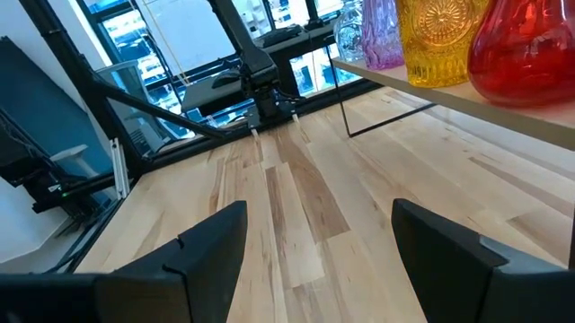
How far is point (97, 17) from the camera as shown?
3.08 meters

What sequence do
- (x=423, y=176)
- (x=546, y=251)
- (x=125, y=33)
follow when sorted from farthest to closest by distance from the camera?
(x=125, y=33)
(x=423, y=176)
(x=546, y=251)

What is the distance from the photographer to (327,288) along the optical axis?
0.27 meters

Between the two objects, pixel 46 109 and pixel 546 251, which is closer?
pixel 546 251

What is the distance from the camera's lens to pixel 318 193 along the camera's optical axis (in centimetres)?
41.8

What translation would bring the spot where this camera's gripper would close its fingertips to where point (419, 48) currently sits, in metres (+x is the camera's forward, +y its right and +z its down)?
(0.108, 0.083, -0.104)

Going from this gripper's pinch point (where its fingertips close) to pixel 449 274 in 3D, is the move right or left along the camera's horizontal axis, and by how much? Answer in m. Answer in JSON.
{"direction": "right", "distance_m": 0.028}

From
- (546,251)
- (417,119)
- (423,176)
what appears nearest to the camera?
(546,251)

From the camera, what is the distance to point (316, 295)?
0.27m

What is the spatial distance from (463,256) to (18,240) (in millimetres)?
3476

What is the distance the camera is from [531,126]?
0.15 meters

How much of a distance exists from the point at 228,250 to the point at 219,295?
0.01 m

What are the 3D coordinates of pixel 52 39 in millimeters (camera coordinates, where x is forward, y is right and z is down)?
(591, -495, -254)

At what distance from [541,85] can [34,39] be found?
360.6 centimetres

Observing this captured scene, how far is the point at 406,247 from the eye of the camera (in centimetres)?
9.4

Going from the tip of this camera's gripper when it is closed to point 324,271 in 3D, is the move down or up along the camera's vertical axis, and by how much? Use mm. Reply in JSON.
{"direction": "down", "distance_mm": 91}

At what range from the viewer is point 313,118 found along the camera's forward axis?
2.303 feet

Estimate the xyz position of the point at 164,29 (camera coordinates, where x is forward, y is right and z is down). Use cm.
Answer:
(305.5, -136.5, -141.3)

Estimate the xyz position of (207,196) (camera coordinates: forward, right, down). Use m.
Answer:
(0.519, -0.155, 0.059)

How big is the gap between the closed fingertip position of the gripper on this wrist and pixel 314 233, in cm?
24.6

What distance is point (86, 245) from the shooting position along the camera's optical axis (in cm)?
50.1

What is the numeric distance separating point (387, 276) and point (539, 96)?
0.605ft

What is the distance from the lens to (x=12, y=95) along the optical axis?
96.47 inches

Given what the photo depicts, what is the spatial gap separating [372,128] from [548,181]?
28.6 cm

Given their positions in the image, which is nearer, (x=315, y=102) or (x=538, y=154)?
(x=538, y=154)

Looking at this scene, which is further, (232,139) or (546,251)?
(232,139)

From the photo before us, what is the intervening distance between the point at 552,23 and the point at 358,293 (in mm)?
229
